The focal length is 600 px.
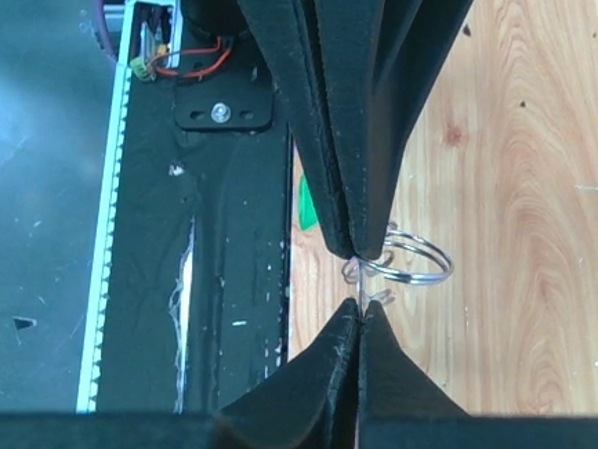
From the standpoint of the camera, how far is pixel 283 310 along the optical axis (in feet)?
1.320

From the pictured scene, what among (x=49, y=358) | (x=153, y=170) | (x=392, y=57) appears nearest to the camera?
(x=392, y=57)

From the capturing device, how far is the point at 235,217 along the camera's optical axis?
423mm

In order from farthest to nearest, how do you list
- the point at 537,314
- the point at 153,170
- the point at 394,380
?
the point at 153,170
the point at 537,314
the point at 394,380

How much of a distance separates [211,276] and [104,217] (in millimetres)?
88

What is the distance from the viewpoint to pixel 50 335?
0.413m

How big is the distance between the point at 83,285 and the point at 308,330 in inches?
6.06

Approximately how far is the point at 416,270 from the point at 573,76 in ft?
0.632

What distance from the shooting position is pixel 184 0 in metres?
0.397

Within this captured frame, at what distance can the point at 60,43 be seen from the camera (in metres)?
0.481

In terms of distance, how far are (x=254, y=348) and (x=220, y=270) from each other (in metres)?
0.059

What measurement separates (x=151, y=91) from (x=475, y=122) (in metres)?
0.239

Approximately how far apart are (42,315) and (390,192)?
0.349 metres

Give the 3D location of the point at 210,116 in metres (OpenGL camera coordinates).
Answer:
(-0.061, 0.077, -0.440)

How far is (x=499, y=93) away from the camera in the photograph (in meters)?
0.427

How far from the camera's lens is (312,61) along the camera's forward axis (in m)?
0.110

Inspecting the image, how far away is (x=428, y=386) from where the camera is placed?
88 mm

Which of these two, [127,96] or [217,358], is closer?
[217,358]

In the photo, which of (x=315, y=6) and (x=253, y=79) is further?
(x=253, y=79)

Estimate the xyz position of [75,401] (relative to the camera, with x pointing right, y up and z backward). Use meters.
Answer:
(-0.140, -0.113, -0.398)

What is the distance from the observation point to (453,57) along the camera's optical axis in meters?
0.440

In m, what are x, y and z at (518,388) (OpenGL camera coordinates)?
(0.141, -0.106, -0.365)

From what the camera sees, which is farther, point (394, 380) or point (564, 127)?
point (564, 127)
